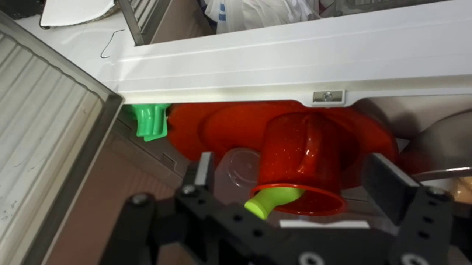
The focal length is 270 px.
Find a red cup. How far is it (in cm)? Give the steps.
Pixel: (300, 166)
Edge pixels: (260, 164), (339, 164)
Size in pixels = 339 - 260 = 79 px
Real size ≈ 7.3 cm
Distance = focal length × real size / size in pixels = 270 × 7.3 / 79 = 24.9 cm
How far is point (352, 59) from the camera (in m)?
0.179
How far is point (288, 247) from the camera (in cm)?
7.6
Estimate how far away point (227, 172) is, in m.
0.334
